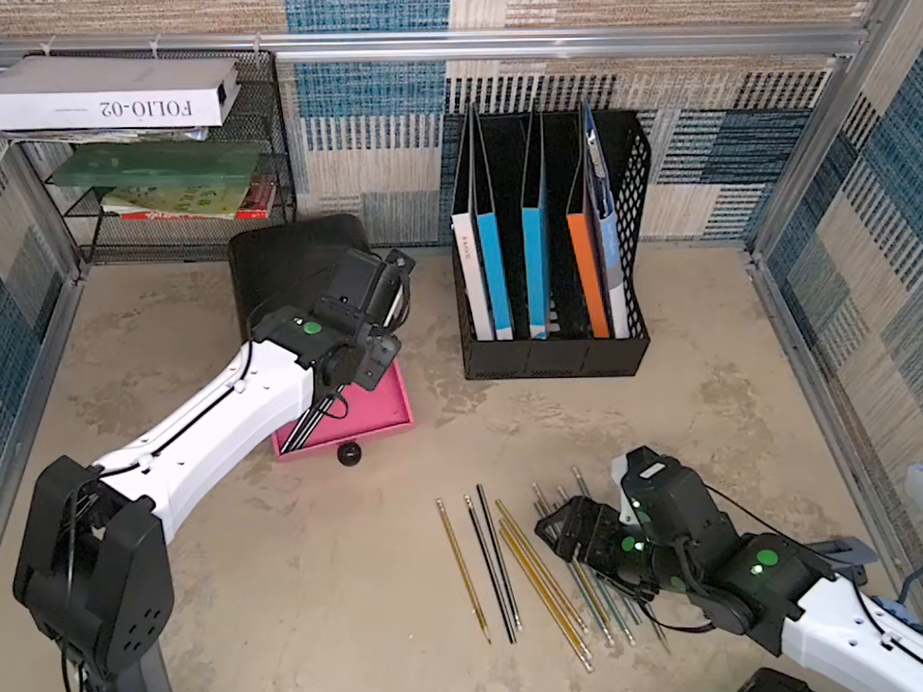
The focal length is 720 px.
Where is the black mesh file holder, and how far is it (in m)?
(624, 134), 1.052 m
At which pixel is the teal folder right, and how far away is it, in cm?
(536, 213), 84.2 cm
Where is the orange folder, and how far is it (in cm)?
(577, 223), 86.7 cm
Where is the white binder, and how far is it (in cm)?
(468, 249), 88.2 cm
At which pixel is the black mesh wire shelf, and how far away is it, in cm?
(116, 195), 101.6 cm
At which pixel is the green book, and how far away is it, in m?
(218, 161), 1.045 m
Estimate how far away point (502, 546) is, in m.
0.907
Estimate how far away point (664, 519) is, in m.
0.634
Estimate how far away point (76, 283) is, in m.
1.235
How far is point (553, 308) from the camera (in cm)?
114.4
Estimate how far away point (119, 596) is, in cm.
45.3
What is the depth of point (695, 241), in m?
1.267
